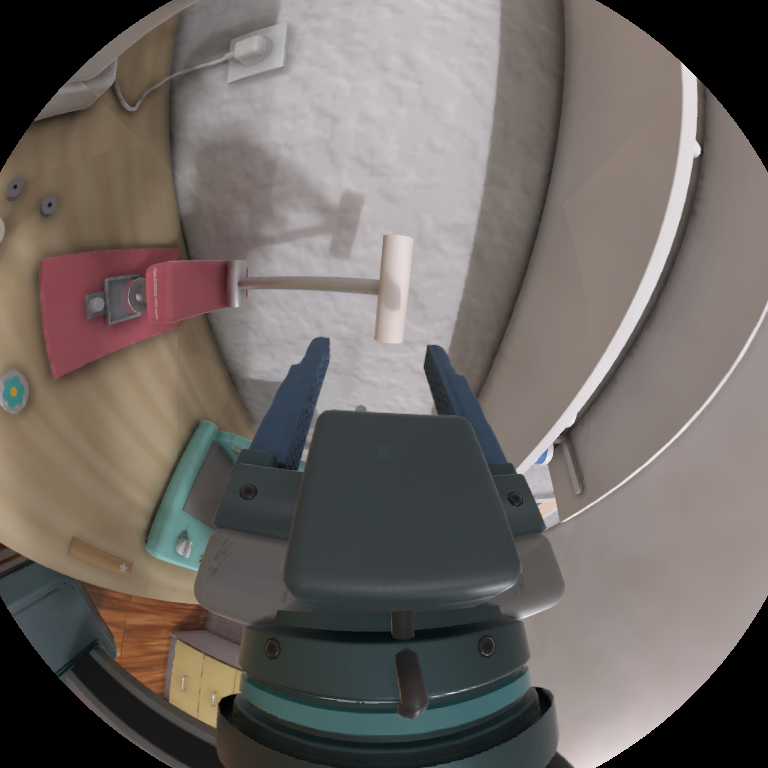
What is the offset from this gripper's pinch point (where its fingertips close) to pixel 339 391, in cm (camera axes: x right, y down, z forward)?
(-8.6, 3.5, 36.3)

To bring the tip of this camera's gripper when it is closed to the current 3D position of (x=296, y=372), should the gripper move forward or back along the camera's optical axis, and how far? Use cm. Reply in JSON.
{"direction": "back", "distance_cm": 4.6}

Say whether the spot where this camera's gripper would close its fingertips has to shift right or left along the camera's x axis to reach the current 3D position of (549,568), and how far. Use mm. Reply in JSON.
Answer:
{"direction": "right", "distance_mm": 41}

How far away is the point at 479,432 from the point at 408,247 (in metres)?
0.160

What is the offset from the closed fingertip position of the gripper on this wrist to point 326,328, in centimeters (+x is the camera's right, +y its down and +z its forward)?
(-9.1, -7.2, 25.7)

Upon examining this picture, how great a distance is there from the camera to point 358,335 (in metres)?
0.429

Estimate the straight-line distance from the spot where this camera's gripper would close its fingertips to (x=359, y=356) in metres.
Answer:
0.297

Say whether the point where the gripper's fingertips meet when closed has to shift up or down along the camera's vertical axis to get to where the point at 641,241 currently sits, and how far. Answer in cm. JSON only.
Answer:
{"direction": "up", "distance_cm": 8.4}

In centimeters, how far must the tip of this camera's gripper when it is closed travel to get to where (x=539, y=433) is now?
21.7

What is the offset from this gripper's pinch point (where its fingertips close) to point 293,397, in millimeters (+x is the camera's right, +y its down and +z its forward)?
(-33, 26, -64)

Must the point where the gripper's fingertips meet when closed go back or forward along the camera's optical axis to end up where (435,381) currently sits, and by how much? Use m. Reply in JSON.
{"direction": "back", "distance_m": 0.028}

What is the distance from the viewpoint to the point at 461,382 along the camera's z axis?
127 millimetres

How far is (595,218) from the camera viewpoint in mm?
154

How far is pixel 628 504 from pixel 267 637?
54.46 inches

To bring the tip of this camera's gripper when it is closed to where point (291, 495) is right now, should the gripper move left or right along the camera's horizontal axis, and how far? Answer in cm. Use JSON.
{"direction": "left", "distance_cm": 1.8}

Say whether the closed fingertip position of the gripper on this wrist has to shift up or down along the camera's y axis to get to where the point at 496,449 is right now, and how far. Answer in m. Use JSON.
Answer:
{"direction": "down", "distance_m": 0.044}

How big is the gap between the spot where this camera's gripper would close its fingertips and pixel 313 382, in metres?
0.059

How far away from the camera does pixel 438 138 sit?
209mm

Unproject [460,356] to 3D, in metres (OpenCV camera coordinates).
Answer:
(0.131, -0.047, 0.438)

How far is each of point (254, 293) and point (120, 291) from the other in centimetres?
22.1
